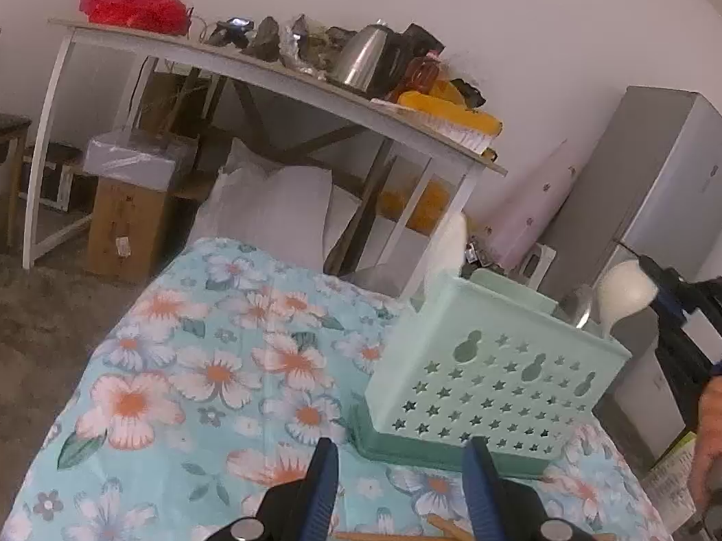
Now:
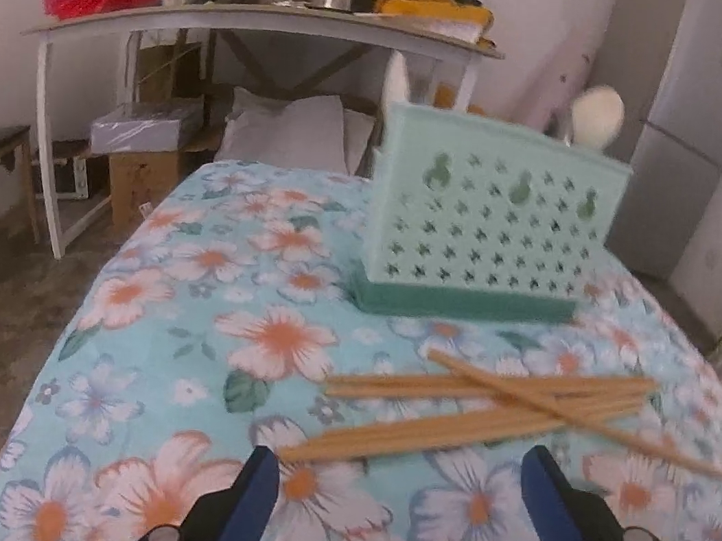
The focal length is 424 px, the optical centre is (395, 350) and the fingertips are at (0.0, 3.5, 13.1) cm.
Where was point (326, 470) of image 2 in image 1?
out of view
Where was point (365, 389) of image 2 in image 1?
out of view
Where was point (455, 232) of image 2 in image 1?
[465, 399]
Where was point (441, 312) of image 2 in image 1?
[432, 463]
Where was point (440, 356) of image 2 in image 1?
[437, 520]
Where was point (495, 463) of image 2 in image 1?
out of view
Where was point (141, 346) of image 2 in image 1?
[155, 479]
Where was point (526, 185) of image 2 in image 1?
[539, 365]
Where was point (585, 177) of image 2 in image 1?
[591, 359]
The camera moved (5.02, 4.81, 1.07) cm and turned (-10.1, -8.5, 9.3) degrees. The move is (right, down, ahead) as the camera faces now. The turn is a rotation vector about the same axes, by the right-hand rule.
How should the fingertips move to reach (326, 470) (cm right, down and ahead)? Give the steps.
Match in image 1: out of view, so can't triangulate
Estimated depth ≈ 17.3 cm
Right of the camera ≈ -2.9 cm
Down from the camera ≈ 5.1 cm
Offset = (right, down, depth) - fingertips = (-2.9, 5.1, 17.3) - (0.0, 3.5, 13.1) = (-2.9, 1.6, 4.2) cm
Between the fingers? no
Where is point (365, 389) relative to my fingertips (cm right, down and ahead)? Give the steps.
Match in image 1: out of view, so can't triangulate
Estimated depth ≈ 21.9 cm
Right of the camera = (x - centre x) * depth / focal length = (365 - 395) * 21.9 / 424 = -1.5 cm
Down from the camera = (y - centre y) * depth / focal length = (389 - 350) * 21.9 / 424 = 2.0 cm
Offset = (right, down, depth) - fingertips = (-1.5, 2.0, 21.9) - (0.0, 3.5, 13.1) = (-1.5, -1.5, 8.8) cm
Between the fingers? no
